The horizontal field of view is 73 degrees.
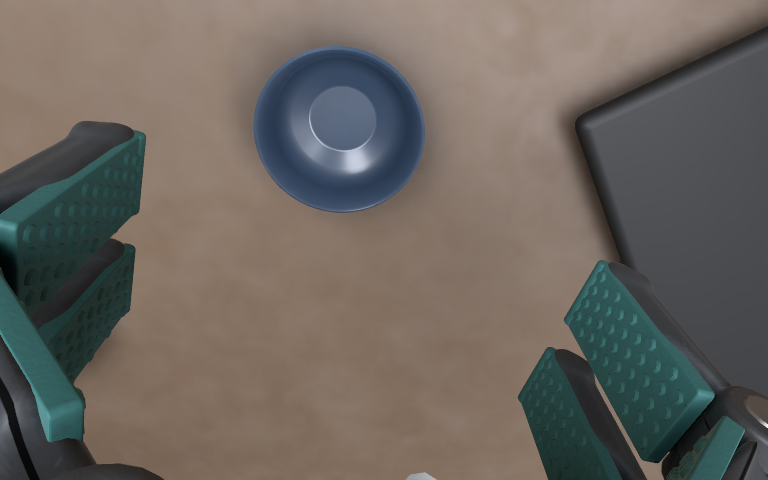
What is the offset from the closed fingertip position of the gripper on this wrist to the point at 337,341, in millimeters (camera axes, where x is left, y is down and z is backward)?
(32, 73, -297)

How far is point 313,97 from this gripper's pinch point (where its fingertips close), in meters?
0.22

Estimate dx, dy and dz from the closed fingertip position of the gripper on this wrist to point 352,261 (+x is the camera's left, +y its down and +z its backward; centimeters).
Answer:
(1.8, 0.5, -25.9)

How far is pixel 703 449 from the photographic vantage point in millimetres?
80

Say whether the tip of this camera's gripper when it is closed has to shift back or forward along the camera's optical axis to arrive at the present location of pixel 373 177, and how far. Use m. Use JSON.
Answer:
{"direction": "forward", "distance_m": 0.205}

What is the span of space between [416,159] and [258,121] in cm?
9.5

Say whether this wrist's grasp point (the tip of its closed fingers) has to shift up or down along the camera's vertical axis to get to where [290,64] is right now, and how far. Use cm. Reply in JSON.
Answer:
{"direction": "up", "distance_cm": 10.7}

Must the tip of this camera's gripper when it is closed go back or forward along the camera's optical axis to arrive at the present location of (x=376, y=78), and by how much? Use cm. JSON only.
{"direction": "forward", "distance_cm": 18.0}

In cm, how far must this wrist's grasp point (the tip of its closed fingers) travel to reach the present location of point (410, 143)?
19.8

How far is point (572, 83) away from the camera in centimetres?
33.1

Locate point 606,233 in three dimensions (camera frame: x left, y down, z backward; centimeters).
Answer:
(-16.5, -0.5, -38.5)

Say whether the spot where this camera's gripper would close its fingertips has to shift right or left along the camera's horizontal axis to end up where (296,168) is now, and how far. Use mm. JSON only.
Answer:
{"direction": "left", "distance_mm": 50}

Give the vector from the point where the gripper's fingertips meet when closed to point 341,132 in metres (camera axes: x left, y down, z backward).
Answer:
(0.021, -0.082, -0.203)

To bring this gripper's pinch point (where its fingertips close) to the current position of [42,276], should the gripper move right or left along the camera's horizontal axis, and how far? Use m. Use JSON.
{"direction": "left", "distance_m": 0.050}

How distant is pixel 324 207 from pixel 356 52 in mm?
95

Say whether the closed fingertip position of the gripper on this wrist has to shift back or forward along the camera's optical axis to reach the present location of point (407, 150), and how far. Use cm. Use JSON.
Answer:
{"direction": "forward", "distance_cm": 18.7}

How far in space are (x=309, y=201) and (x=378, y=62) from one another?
94mm

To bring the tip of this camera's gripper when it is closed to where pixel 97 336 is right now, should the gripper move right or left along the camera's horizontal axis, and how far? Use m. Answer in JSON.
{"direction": "left", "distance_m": 0.060}

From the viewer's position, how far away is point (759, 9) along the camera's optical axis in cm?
31.1

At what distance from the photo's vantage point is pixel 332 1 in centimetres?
30.7
